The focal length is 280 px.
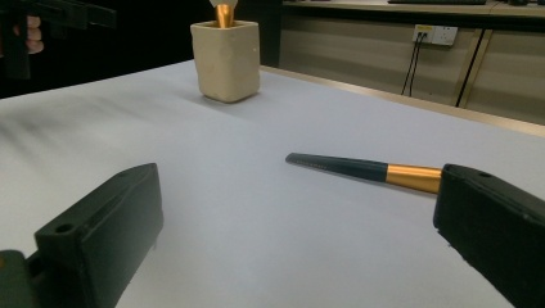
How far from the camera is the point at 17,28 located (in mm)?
317

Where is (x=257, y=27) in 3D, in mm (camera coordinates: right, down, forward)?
(-20, -185, 410)

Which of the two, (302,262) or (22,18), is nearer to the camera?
(302,262)

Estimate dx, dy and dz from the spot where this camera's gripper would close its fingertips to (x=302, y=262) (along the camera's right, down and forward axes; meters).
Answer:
(0.012, 0.066, 0.072)

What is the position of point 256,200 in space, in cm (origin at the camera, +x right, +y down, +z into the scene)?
(-1.3, 4.1, 23.8)

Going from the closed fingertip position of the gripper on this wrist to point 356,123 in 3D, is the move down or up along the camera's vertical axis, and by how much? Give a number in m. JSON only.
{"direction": "up", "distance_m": 0.045}

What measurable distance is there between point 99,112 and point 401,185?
16.31 inches

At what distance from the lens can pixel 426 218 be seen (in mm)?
217

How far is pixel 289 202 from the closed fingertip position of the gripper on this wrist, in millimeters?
129

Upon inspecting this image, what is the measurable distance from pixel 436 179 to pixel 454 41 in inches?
50.36

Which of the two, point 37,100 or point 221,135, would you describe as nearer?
point 221,135

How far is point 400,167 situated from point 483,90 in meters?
1.31

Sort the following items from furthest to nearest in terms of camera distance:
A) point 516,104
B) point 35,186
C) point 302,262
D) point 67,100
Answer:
point 516,104 > point 67,100 > point 35,186 > point 302,262

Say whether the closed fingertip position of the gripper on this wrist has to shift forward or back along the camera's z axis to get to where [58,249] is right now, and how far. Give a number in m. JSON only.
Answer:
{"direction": "back", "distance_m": 0.059}

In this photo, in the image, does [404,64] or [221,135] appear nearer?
[221,135]

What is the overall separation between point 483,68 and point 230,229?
4.670ft

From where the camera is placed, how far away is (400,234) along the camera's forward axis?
204 millimetres

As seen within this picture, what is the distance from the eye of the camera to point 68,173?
0.28m

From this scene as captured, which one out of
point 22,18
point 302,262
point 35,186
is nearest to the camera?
point 302,262

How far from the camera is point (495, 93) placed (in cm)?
120.1

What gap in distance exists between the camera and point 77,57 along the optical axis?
0.73 meters

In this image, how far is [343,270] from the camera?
17.9cm

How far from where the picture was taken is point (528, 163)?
280 millimetres

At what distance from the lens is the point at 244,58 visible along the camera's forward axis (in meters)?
0.41

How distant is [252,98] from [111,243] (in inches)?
15.90

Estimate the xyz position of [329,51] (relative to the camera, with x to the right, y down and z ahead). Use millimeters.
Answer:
(326, -569, 1562)

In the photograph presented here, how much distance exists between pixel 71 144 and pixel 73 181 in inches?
3.48
